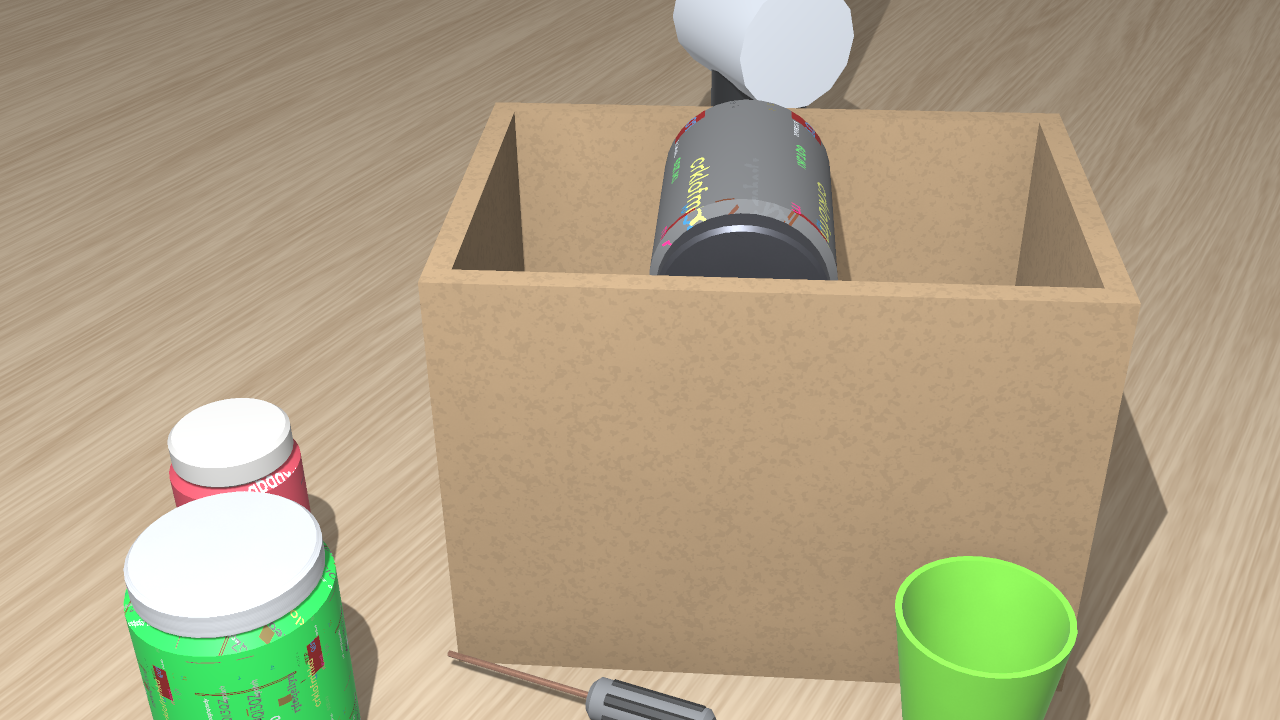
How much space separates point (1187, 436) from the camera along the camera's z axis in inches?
34.66

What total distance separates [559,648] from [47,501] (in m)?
0.338

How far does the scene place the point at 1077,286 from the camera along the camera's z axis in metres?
0.644

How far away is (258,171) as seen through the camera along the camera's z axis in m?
1.225

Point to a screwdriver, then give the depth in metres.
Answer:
(613, 697), 0.672 metres

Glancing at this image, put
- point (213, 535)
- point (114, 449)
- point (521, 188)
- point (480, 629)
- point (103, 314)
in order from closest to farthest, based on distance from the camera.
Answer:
point (213, 535) < point (480, 629) < point (521, 188) < point (114, 449) < point (103, 314)

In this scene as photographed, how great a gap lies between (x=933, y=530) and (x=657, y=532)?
0.127 metres

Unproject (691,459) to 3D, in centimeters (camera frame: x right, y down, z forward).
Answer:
(2.3, 4.5, 64.3)

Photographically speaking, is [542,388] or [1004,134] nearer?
[542,388]

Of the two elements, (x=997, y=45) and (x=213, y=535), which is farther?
(x=997, y=45)

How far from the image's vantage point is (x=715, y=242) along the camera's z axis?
0.621 m

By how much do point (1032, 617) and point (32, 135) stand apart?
1.029 m

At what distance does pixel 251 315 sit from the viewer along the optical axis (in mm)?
1018

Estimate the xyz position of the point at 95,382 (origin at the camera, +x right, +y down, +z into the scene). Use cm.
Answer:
(-36.1, 1.5, 94.7)

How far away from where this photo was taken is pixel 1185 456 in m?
0.863

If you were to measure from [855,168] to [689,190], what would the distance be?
14.4cm

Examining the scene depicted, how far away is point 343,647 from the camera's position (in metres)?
0.637

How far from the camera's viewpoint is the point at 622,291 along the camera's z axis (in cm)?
60.0
